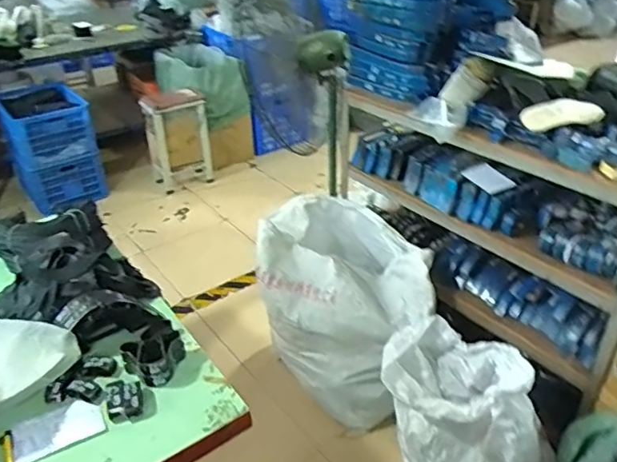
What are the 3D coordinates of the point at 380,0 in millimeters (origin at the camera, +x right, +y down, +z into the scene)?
(233, -744, 1698)

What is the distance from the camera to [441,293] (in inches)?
72.69

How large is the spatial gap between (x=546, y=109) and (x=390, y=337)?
2.733 feet

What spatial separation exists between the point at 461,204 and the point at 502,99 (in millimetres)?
340

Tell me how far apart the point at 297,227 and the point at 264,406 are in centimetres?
65.3

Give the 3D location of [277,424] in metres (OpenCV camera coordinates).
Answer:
(-0.104, 0.661, 1.884)

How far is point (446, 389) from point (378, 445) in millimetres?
309

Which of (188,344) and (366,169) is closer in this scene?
(188,344)

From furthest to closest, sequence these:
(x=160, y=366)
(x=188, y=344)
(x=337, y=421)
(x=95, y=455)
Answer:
(x=337, y=421) → (x=188, y=344) → (x=160, y=366) → (x=95, y=455)

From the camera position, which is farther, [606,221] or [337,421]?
[337,421]

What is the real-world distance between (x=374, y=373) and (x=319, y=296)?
1.028 feet

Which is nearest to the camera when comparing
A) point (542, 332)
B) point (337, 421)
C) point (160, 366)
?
point (160, 366)

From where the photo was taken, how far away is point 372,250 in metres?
1.95

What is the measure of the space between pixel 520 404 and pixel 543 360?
372mm

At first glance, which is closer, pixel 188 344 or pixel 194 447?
pixel 194 447

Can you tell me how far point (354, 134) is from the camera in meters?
2.29

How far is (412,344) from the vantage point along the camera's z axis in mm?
1710

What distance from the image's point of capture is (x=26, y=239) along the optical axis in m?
1.32

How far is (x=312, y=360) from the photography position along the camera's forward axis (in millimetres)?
1867

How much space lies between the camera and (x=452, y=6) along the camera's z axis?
1657 mm

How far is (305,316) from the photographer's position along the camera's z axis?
1843 millimetres

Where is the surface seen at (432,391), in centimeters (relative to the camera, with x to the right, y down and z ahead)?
(37.9, 48.7, 164.9)

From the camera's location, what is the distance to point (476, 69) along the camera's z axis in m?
1.58
